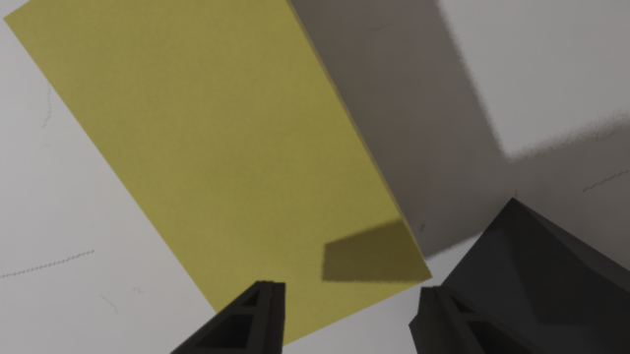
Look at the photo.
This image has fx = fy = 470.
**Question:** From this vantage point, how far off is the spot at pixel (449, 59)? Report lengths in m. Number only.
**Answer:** 0.123

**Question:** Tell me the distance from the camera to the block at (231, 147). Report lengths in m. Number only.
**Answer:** 0.101

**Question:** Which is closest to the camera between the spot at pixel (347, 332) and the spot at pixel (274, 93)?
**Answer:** spot at pixel (274, 93)

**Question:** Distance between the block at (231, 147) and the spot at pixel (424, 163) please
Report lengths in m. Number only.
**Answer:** 0.058

